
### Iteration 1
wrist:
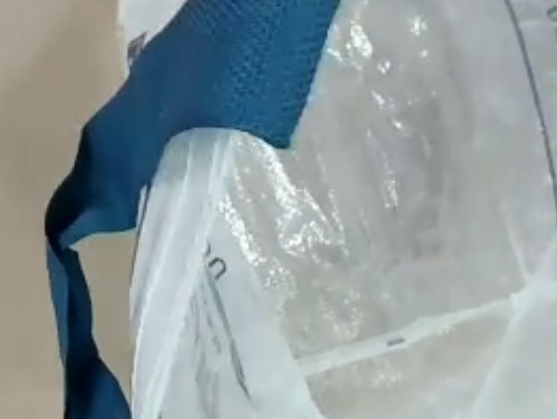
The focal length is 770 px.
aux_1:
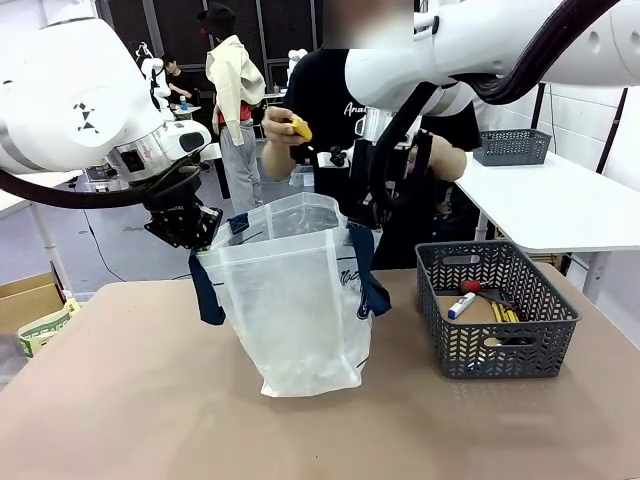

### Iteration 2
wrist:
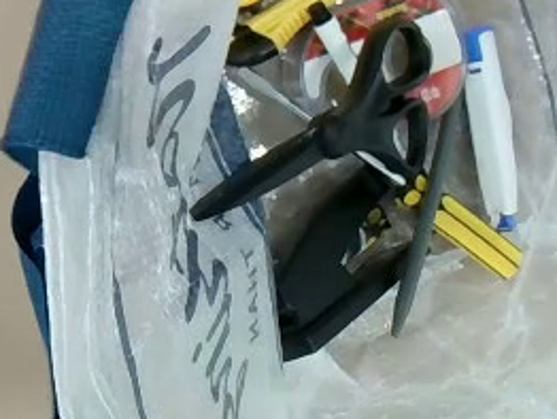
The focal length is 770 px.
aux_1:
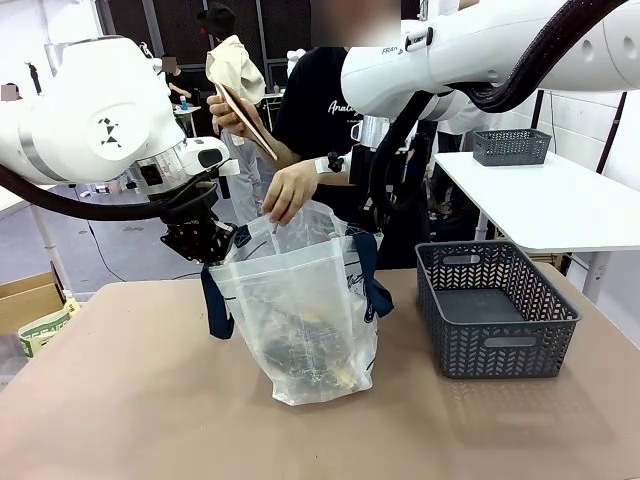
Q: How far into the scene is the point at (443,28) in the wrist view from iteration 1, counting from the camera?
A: approx. 35.0 centimetres
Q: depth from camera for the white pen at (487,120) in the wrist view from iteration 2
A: approx. 33.0 centimetres
